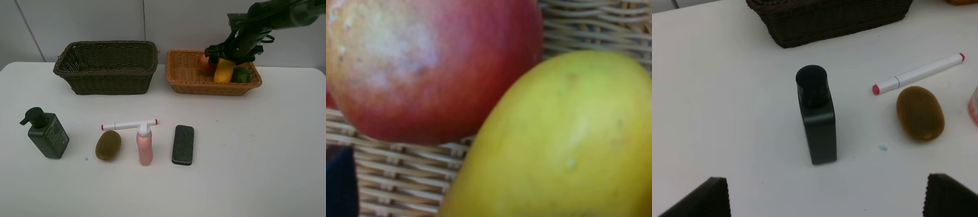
> Tell me if the tool tip is pointed at the red pomegranate at pixel <421, 31> with no more than 2 cm of miss.
nope
> how far should the hand go to the side and up or down to be in front of the yellow mango at pixel <569, 145>
Reply in plain English.
To face the yellow mango at pixel <569, 145> head-on, the hand should translate 1.2 cm right and 1.3 cm up.
> At what distance from the camera does the red pomegranate at pixel <421, 31> appear? Reply in plain English.
The camera sees the red pomegranate at pixel <421, 31> at a depth of 13.3 cm.
